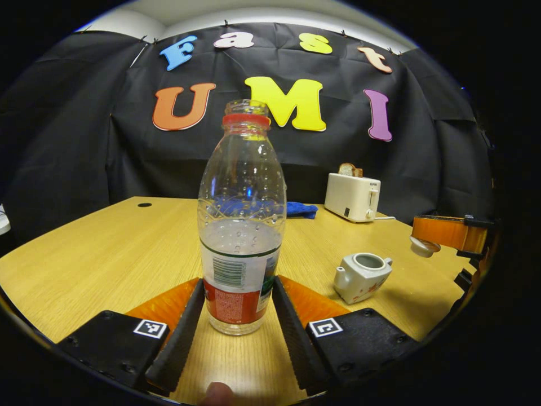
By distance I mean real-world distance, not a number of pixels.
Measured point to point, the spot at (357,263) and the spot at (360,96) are 82.9 centimetres apart.
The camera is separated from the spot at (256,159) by 9.4 centimetres.
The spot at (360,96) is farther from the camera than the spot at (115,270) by 44.2 centimetres.
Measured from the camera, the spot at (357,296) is 16.5 centimetres away.
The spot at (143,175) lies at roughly 60.0 centimetres from the camera.
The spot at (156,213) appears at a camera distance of 44.3 centimetres.
